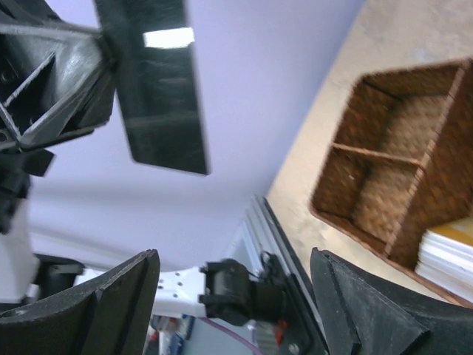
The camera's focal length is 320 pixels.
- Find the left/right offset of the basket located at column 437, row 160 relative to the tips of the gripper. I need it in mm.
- right by 181mm
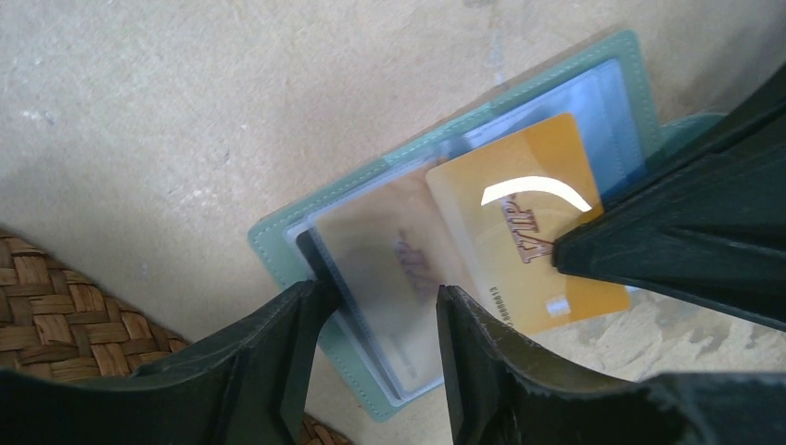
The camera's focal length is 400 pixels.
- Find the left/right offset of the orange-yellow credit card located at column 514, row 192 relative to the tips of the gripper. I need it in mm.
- right by 50mm
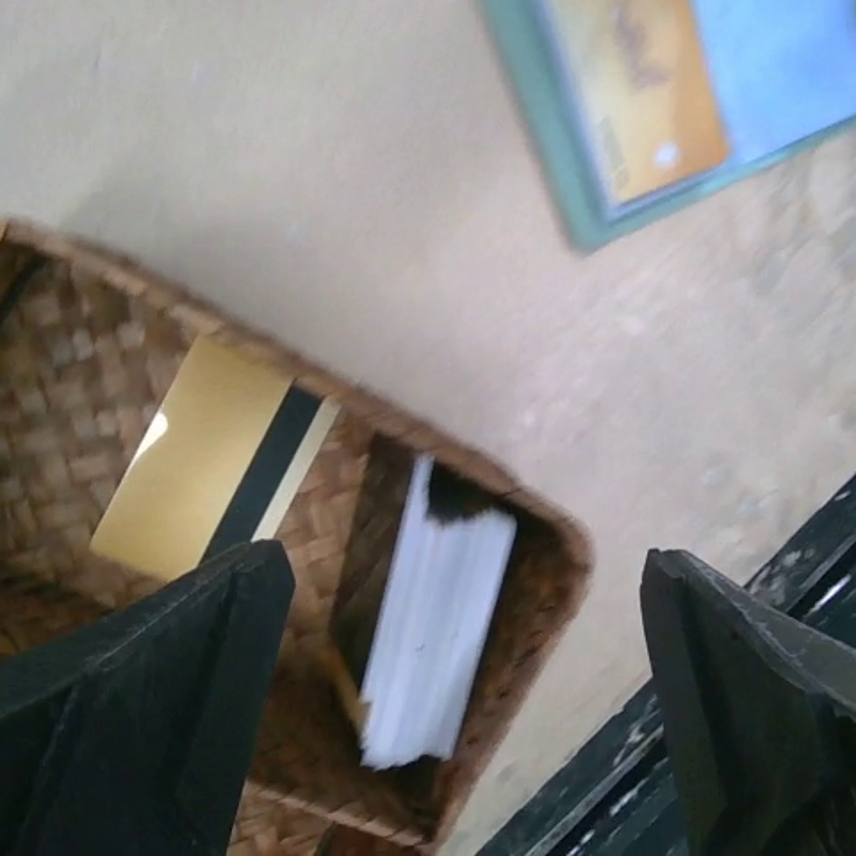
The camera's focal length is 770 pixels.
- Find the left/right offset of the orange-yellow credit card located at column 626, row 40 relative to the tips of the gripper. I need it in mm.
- right by 54mm
